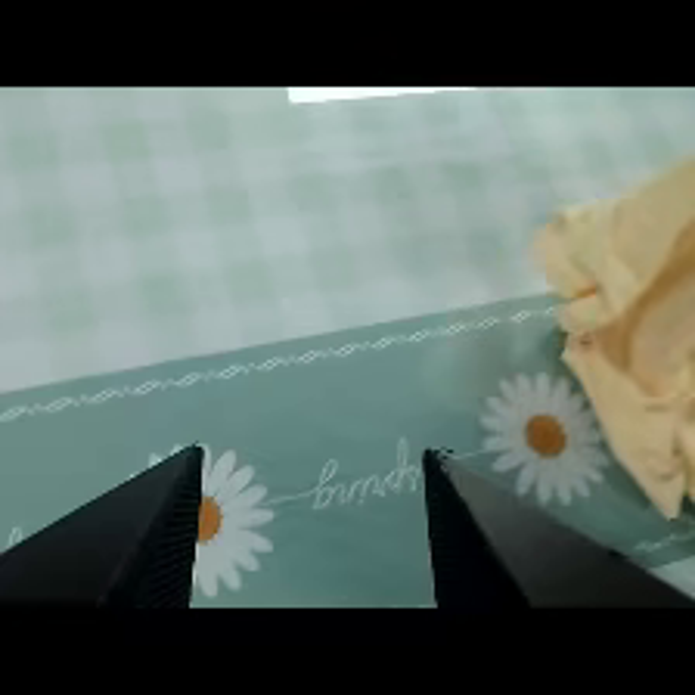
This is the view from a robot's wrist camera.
How far does the camera sit from the point at x=249, y=324? Answer in a sentence.
Answer:
The point at x=249, y=324 has a depth from the camera of 63.2 cm.
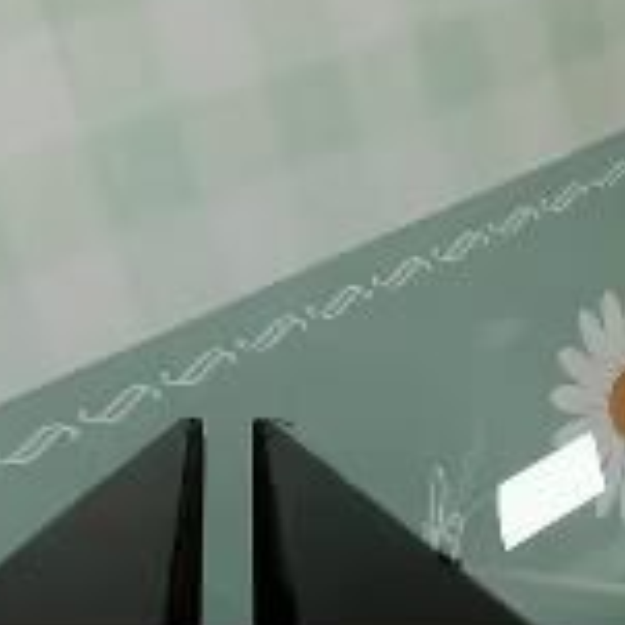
How far does the camera sit from the point at x=146, y=196? Answer in a sentence.
Answer:
The point at x=146, y=196 has a depth from the camera of 36.8 cm.
